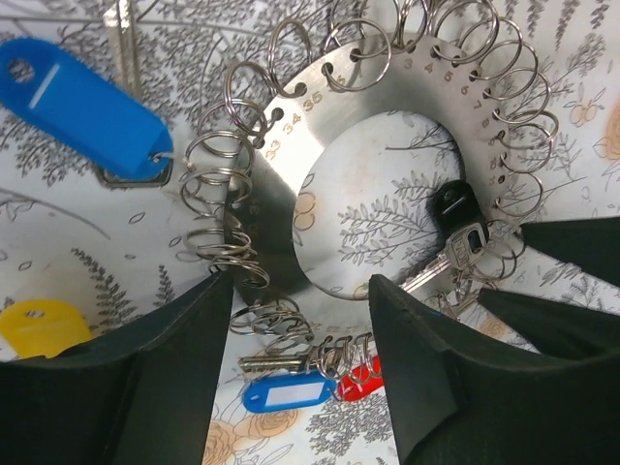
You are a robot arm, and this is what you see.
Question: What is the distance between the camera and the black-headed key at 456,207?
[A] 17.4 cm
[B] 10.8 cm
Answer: [A] 17.4 cm

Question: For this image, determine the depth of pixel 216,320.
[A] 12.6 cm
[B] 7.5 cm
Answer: [A] 12.6 cm

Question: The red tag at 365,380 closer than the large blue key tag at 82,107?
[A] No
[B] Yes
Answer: [A] No

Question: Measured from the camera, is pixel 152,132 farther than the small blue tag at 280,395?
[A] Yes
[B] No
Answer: [B] No

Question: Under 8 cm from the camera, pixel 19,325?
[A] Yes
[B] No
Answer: [B] No

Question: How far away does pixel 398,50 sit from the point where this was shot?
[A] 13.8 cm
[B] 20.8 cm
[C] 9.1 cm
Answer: [A] 13.8 cm

